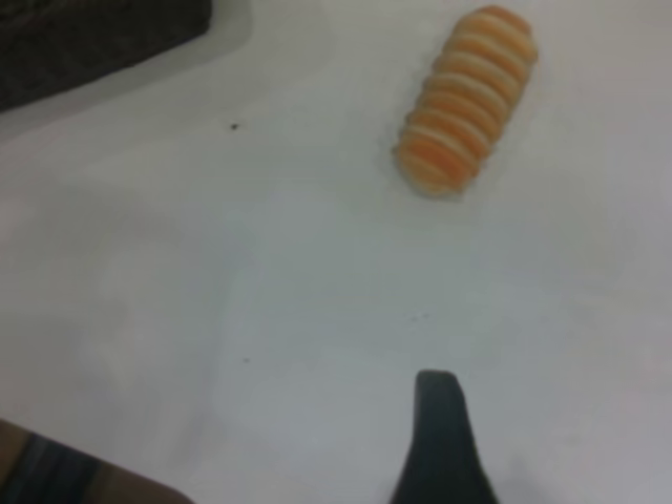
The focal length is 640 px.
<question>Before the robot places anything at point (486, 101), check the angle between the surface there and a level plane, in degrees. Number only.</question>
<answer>23</answer>
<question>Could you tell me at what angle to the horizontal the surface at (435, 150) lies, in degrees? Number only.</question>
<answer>14</answer>
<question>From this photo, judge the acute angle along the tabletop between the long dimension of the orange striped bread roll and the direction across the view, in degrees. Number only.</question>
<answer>63</answer>
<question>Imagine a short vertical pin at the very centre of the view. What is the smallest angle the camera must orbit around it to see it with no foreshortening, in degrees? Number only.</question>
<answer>70</answer>
